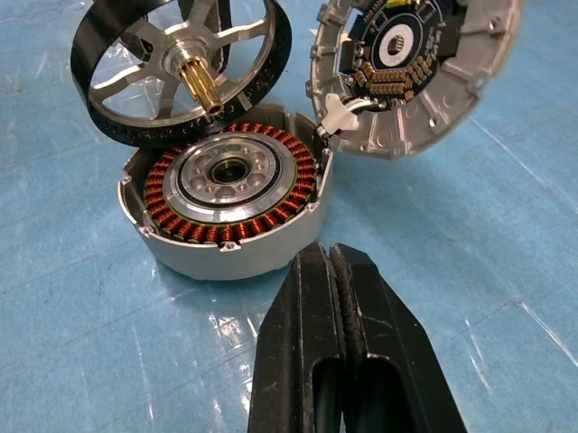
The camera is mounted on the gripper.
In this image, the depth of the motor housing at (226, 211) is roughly 146 millimetres.
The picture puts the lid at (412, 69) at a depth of 131 millimetres.
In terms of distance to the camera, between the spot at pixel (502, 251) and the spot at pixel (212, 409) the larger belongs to the spot at pixel (502, 251).
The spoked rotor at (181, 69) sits 137 millimetres from the camera.
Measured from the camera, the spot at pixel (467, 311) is 154 millimetres away.
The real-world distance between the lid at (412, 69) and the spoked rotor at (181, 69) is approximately 88 millimetres.
